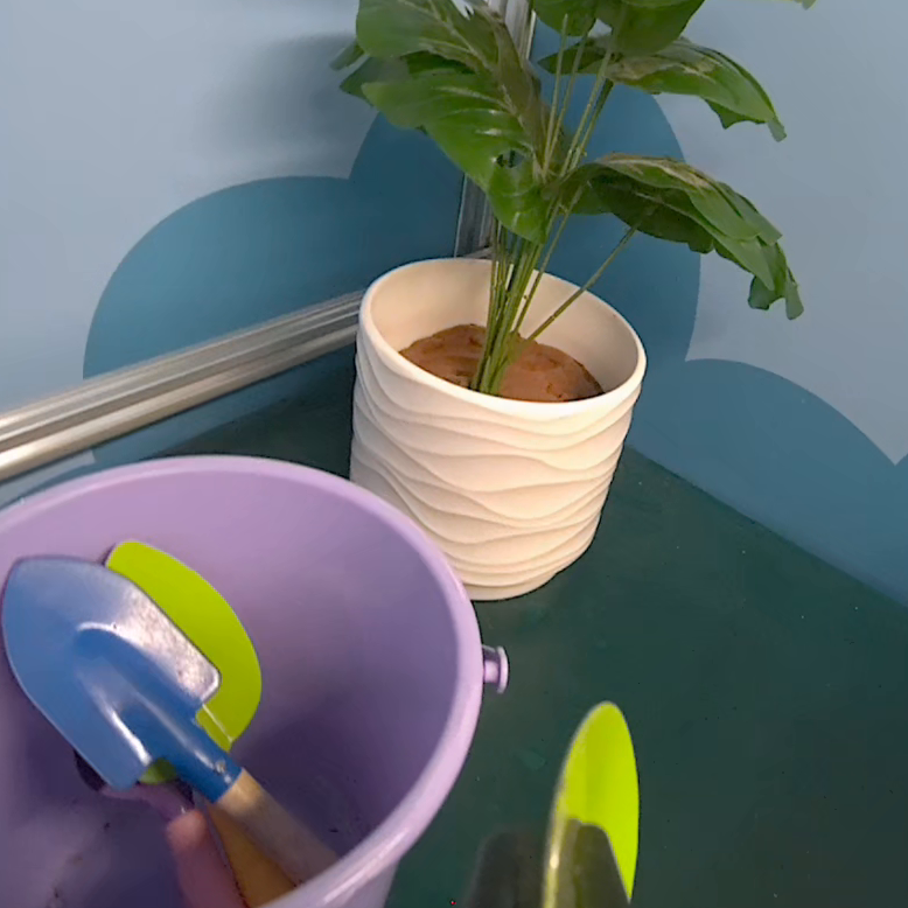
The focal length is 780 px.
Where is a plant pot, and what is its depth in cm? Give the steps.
Position in the image: (494, 470)
Endpoints: (356, 389), (613, 471)
Apparent size = sqrt((613 - 356)**2 + (471 - 389)**2) = 270 px
True size ~ 17.5 cm
Distance from the camera = focal length * true size / apparent size = 780 * 17.5 / 270 = 50.6 cm
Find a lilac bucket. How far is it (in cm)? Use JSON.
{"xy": [370, 636], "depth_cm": 36.7}
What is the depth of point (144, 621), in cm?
33.0
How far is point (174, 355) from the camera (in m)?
0.62
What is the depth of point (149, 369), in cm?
59.5
